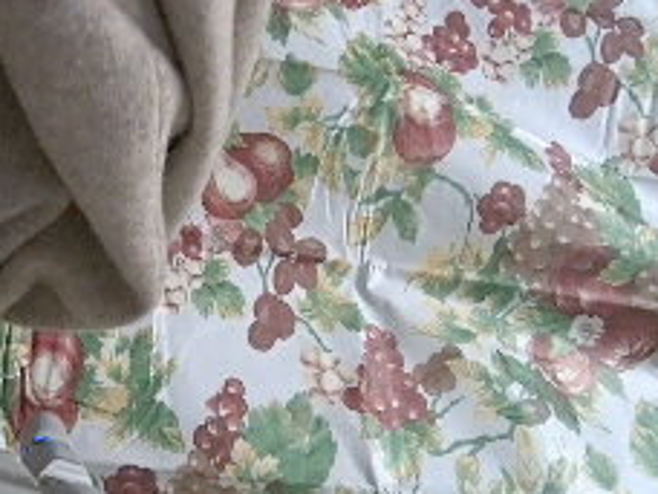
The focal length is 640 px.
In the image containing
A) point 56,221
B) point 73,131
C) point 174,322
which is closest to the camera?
point 73,131

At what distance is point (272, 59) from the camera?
0.619 metres

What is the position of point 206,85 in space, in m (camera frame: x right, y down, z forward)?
(-0.037, -0.044, 0.191)

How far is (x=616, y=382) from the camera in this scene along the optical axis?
28.25 inches

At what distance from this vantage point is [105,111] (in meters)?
0.169

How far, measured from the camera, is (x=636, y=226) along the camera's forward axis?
0.729 metres

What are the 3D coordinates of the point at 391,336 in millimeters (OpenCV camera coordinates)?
(49, 79, 639)

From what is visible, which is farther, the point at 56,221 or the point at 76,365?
the point at 76,365

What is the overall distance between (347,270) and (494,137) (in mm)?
174

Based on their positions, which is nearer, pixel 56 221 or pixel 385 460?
pixel 56 221

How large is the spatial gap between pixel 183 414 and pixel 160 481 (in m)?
0.054

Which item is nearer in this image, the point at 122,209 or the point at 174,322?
the point at 122,209

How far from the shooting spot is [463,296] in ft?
2.238

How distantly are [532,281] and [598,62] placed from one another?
0.233 meters

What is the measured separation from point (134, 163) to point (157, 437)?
0.366 meters

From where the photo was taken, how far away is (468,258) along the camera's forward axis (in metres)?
0.677

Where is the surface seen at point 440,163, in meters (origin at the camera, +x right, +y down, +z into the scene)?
(0.088, -0.067, 0.660)

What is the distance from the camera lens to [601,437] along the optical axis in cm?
67.2

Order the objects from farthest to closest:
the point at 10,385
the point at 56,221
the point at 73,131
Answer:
the point at 10,385, the point at 56,221, the point at 73,131

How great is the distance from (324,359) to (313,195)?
0.469 ft

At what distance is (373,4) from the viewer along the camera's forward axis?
28.18 inches

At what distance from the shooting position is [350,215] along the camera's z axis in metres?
0.645

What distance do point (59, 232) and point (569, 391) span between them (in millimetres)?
568
